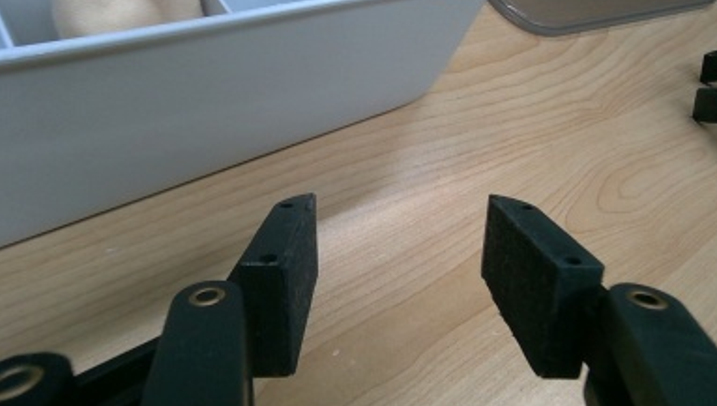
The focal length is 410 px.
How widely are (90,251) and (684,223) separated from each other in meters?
0.295

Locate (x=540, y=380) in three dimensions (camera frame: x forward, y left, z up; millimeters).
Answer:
(160, -72, -71)

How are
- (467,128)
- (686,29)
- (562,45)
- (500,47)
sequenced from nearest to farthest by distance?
(467,128) → (500,47) → (562,45) → (686,29)

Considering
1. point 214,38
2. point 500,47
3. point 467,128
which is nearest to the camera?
point 214,38

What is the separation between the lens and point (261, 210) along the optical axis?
166 millimetres

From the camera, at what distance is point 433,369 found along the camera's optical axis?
151 mm

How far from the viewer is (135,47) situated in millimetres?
95

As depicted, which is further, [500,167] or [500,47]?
[500,47]

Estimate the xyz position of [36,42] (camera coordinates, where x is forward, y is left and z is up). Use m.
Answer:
(0.155, 0.123, 0.061)

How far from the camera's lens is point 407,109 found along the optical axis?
0.217 metres

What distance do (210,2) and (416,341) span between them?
14.5 cm

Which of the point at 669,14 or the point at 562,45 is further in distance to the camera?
the point at 669,14

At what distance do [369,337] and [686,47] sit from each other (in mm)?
389

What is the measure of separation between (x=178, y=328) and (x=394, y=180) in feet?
0.463

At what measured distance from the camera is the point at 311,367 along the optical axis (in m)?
0.140

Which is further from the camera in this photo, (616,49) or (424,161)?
(616,49)

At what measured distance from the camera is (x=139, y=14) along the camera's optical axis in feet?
0.455

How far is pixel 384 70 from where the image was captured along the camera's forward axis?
0.169 m

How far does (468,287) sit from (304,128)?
0.098 meters

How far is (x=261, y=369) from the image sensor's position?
0.077 meters

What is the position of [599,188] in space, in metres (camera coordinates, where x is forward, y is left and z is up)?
(0.226, -0.136, 0.008)

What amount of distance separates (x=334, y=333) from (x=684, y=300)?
18.1cm

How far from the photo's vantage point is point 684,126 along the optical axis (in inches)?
11.12
